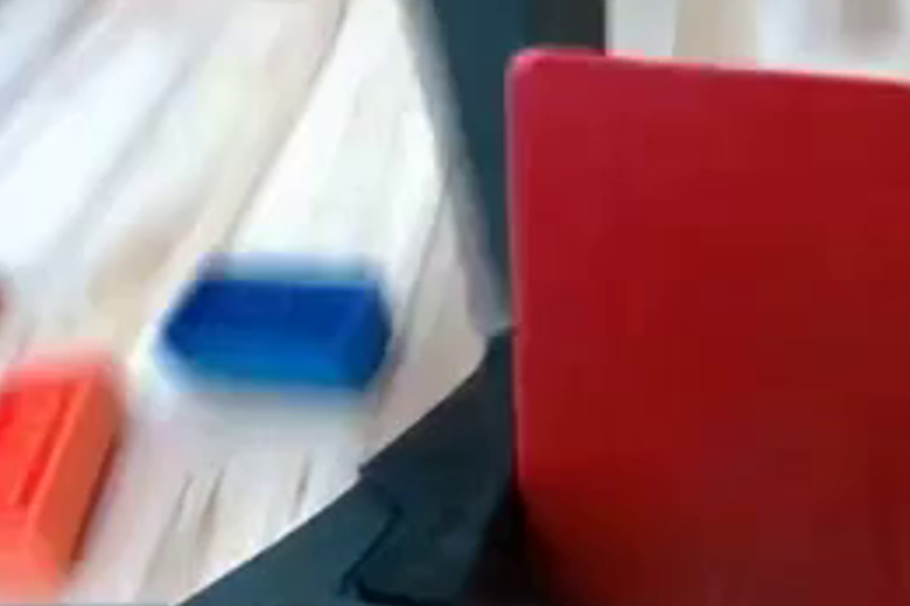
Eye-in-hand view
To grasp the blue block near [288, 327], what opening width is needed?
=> approx. 1.4 inches
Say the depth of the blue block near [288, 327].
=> approx. 13.2 inches
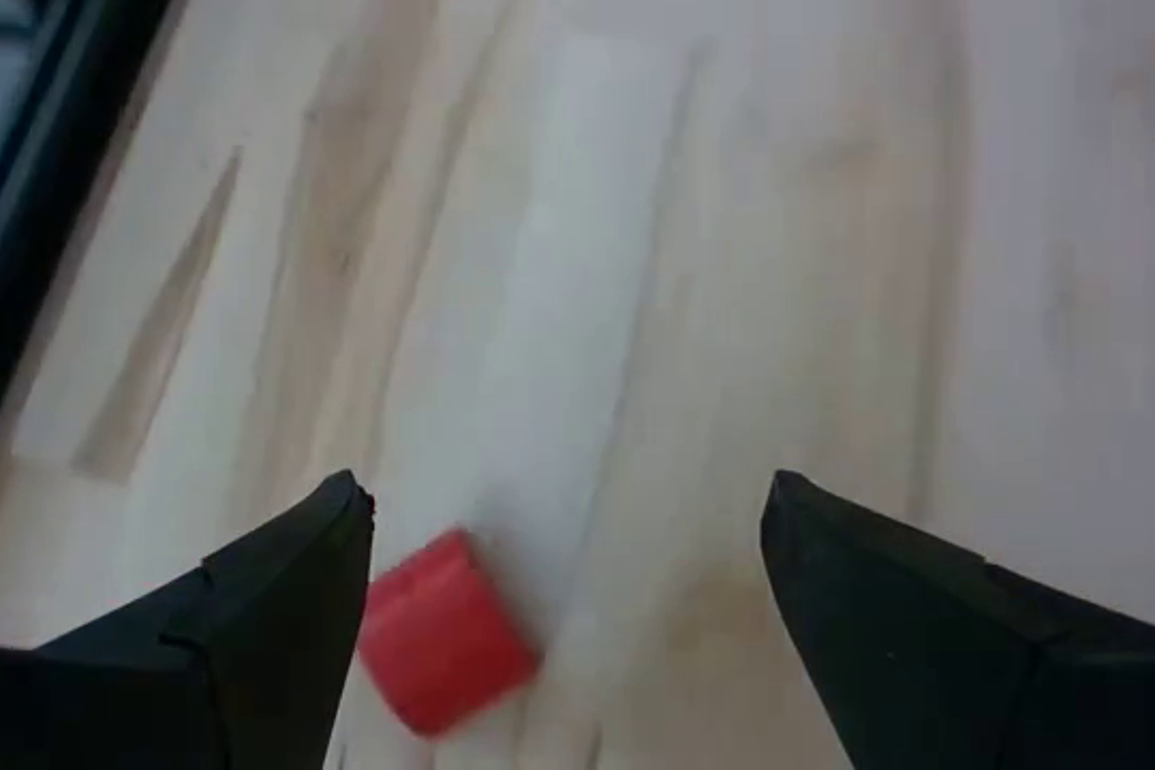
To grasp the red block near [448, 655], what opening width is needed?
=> approx. 1.2 inches
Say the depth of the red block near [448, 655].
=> approx. 5.5 inches
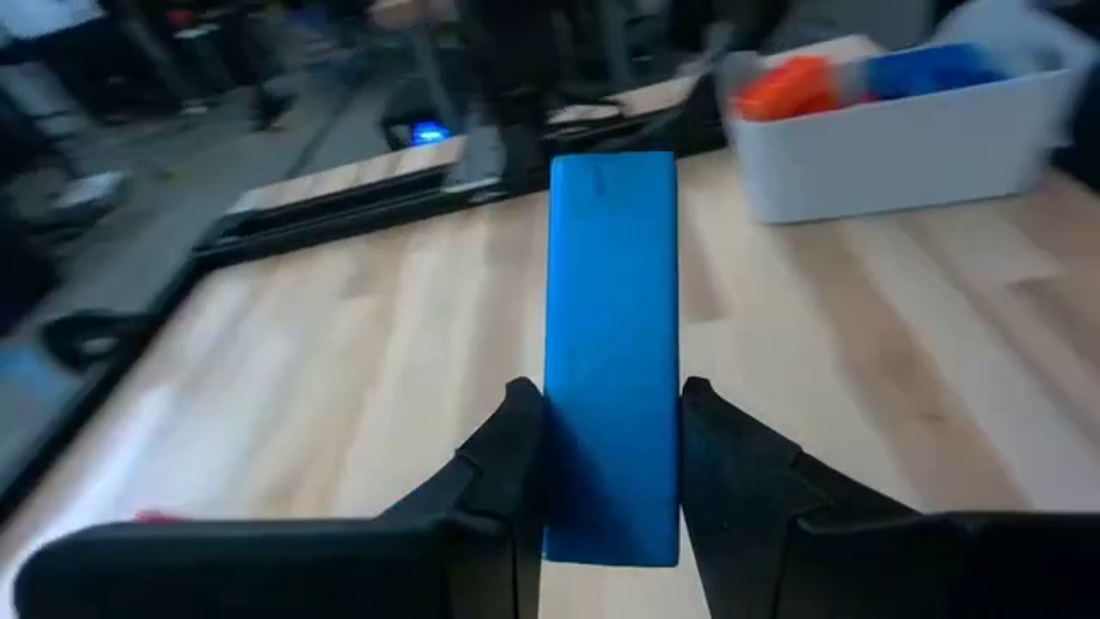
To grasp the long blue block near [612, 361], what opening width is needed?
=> approx. 0.9 inches
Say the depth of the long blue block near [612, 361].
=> approx. 3.9 inches
